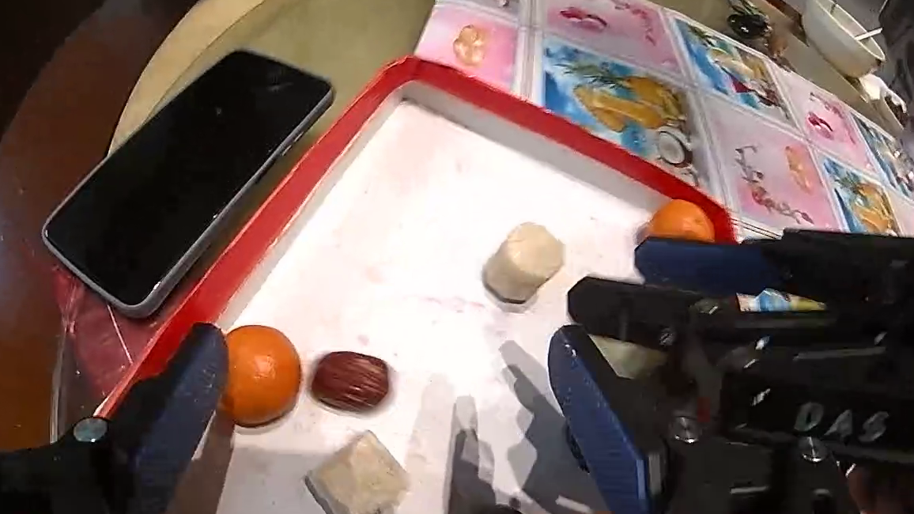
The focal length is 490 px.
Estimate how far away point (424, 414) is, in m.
0.17
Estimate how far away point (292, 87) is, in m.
0.26
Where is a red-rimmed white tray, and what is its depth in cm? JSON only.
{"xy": [458, 91], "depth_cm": 25.2}
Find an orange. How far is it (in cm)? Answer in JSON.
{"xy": [260, 376], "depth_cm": 14.6}
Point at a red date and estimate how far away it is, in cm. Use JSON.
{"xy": [351, 379], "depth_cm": 15.9}
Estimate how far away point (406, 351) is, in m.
0.18
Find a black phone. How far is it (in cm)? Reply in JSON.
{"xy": [193, 178], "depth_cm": 21.9}
